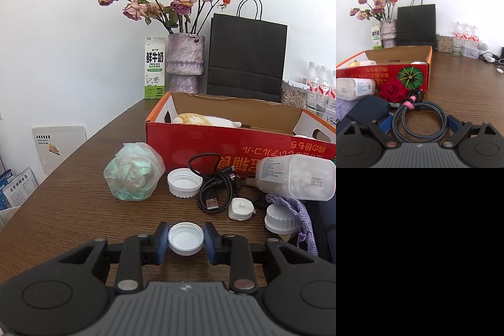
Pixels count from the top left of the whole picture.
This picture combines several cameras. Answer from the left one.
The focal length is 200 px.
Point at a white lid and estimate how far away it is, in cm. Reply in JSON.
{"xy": [184, 182], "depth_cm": 23.0}
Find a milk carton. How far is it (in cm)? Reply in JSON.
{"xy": [155, 70], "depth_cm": 63.2}
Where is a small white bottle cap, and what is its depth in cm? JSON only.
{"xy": [185, 238], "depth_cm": 13.6}
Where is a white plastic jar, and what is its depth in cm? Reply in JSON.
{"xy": [297, 177], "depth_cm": 16.1}
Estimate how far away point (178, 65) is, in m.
0.593
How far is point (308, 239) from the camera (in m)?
0.137
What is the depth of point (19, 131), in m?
0.941
